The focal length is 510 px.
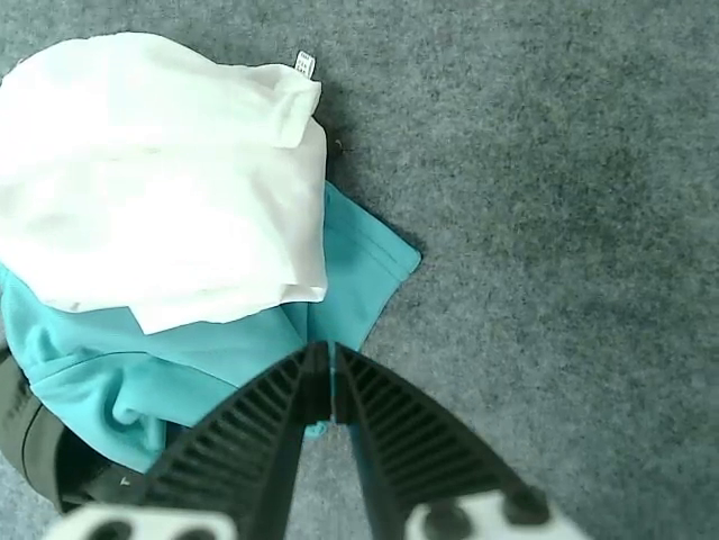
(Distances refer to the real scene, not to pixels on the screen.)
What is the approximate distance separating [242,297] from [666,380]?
21.3cm

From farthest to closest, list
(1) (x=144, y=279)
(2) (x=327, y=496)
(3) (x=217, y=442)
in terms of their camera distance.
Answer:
1. (2) (x=327, y=496)
2. (1) (x=144, y=279)
3. (3) (x=217, y=442)

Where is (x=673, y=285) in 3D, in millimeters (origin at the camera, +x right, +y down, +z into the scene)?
(158, 9, 253)

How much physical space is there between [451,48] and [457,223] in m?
0.084

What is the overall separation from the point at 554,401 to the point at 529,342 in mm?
33

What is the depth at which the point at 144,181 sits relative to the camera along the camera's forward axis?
201mm

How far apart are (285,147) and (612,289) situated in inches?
6.84

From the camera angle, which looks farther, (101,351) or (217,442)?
(101,351)

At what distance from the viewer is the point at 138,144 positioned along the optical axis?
20.0cm

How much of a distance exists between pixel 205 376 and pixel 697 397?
242 millimetres

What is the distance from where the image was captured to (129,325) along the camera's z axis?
222 millimetres

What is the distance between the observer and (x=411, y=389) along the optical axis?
0.113 m

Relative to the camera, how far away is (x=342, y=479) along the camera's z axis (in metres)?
0.274

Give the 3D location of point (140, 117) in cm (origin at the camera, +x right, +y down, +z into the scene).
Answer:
(-8.1, -5.7, 19.8)

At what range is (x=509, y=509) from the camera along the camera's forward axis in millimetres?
77

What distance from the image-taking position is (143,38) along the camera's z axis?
0.210 meters

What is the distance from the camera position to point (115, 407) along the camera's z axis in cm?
22.6

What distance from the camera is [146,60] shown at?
0.671 feet

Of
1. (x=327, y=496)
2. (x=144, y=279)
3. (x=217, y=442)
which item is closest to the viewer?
(x=217, y=442)

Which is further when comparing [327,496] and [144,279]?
[327,496]

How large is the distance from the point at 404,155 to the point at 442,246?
49 mm

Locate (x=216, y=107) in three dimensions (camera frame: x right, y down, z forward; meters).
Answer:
(-0.053, -0.062, 0.201)
